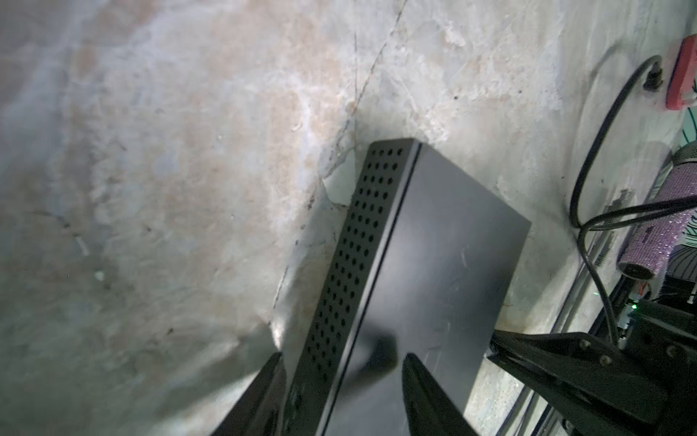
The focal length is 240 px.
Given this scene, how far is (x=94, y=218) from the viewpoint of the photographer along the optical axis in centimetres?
6.4

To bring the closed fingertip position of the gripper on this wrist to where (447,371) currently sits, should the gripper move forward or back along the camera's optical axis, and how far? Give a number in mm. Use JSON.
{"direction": "forward", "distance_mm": 23}

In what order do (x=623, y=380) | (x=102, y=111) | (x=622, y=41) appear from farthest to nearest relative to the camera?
(x=622, y=41) > (x=623, y=380) > (x=102, y=111)

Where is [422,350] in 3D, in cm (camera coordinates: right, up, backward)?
(3.3, -5.0, -10.3)

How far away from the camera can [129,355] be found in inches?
2.92

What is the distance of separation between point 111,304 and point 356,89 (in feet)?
0.338

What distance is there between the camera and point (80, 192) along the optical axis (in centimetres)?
6.2

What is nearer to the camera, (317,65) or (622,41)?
(317,65)

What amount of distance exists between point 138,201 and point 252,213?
0.031m

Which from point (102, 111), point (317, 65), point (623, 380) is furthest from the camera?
point (623, 380)

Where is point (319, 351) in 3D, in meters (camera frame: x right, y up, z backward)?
(-0.009, -0.045, -0.093)

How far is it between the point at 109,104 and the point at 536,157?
0.227m

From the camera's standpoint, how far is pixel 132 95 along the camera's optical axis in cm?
6.3

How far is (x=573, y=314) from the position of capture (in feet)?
0.889

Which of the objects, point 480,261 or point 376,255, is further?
point 480,261

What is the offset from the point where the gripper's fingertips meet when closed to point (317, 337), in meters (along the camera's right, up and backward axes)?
(-0.009, 0.009, -0.003)

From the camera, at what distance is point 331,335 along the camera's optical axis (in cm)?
9.0

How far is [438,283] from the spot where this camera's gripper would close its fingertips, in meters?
0.049

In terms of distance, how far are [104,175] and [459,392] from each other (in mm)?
167

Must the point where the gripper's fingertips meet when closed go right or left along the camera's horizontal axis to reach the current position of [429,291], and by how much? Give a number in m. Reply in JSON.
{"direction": "right", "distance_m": 0.036}

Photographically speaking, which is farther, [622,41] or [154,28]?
[622,41]

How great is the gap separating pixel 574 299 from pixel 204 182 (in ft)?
1.204

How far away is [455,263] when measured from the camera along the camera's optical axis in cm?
10.4

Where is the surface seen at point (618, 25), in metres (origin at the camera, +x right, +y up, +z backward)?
(0.222, 0.150, -0.198)

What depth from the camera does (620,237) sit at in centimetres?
32.9

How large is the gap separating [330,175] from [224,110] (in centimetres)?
4.1

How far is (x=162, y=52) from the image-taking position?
6.5cm
